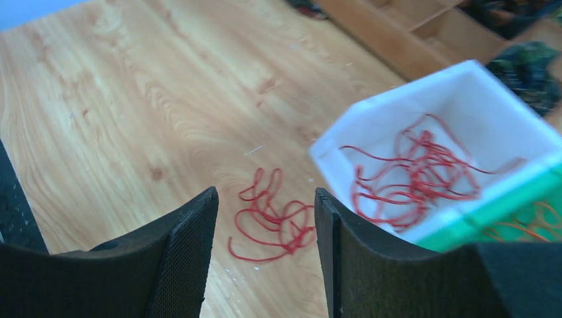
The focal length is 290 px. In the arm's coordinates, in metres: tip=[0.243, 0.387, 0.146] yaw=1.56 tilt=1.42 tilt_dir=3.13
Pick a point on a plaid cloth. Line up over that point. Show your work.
Plaid cloth: pixel (519, 65)
Going straight down, the gripper lands at: (268, 254)
Offset right in the image ≈ 0.259 m
Offset up in the image ≈ 0.178 m
Image right, in the arm's axes = (cos(yaw), sin(yaw)) = (cos(1.56), sin(1.56)) = (0.011, 1.000)
Image up, in the arm's axes = (-sin(yaw), cos(yaw)) = (-1.000, 0.011)
Move = offset right · image right + offset up · image up = 0.259 · (0.011, 1.000) + 0.178 · (-1.000, 0.011) = (-0.175, 0.261) m
New position = tip + move = (0.243, 0.387) + (-0.175, 0.261) = (0.068, 0.648) m
Distance to move = √((-0.175)² + 0.261²) = 0.314 m
Lined up before moving (within 0.02 m)? 0.314 ≥ 0.02, so no
